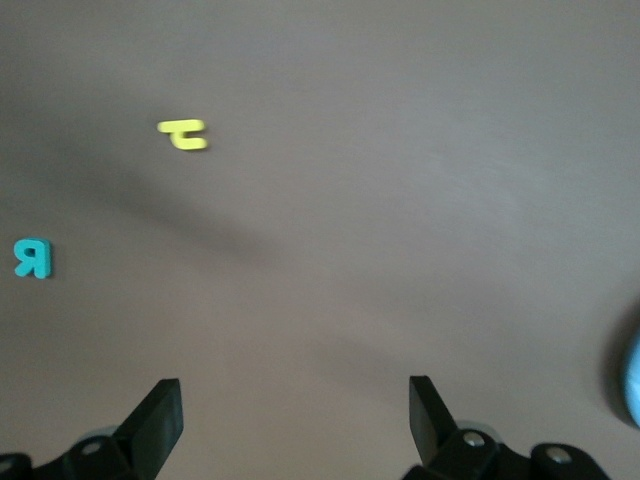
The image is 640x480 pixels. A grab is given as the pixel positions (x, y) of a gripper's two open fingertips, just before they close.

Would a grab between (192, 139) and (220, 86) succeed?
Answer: No

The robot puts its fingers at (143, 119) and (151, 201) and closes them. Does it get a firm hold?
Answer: No

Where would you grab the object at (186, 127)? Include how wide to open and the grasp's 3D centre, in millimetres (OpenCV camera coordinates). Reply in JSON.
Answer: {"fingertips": [[181, 107], [188, 162]], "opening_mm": 45, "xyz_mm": [-114, -88, 321]}

